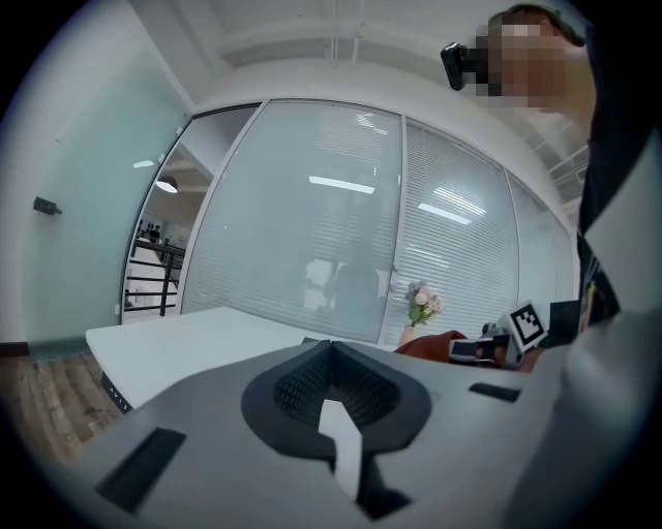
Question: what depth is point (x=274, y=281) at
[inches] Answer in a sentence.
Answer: In this image, the depth of point (x=274, y=281) is roughly 28.1 in.

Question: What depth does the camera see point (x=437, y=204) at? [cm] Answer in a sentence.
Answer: The estimated depth of point (x=437, y=204) from the camera is 75.4 cm.

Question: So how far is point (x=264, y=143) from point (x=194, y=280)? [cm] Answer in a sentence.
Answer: The distance of point (x=264, y=143) from point (x=194, y=280) is about 93.7 cm.

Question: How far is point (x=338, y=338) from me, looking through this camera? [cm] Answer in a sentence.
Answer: Along the camera's viewing axis, point (x=338, y=338) is 64.5 cm out.

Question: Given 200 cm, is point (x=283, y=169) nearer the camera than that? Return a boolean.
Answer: true

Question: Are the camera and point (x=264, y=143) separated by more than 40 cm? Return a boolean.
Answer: true

